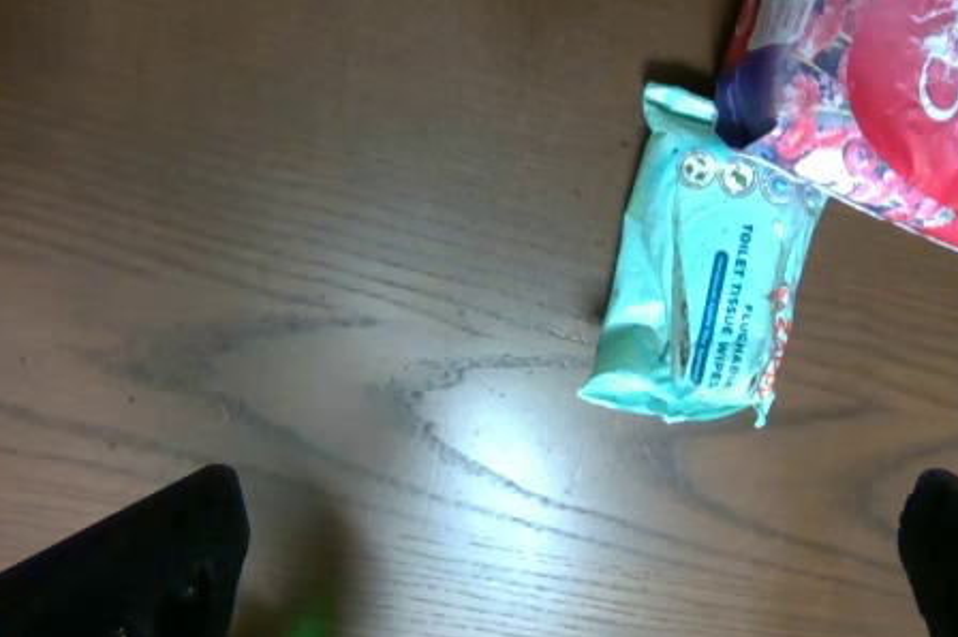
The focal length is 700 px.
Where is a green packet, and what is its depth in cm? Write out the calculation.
Pixel: (719, 223)
Edge pixels: (621, 244), (796, 281)
Size in the image = √((796 − 621)² + (281 − 244)²) = 179 px
Real size ≈ 6.6 cm
Distance from the camera = focal length × real size / size in the image = 700 × 6.6 / 179 = 25.8 cm
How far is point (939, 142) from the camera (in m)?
0.206
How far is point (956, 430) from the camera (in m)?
0.311
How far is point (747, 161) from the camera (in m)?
0.247
